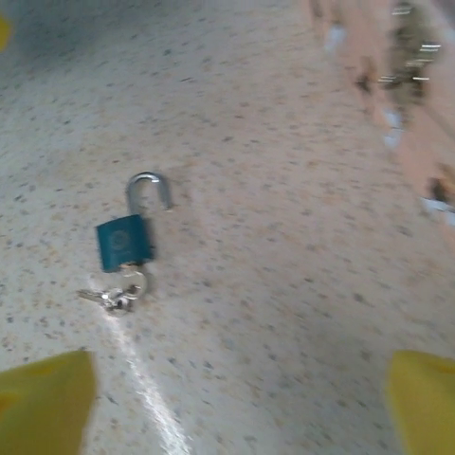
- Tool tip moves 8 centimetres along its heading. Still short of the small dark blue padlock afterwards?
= Yep
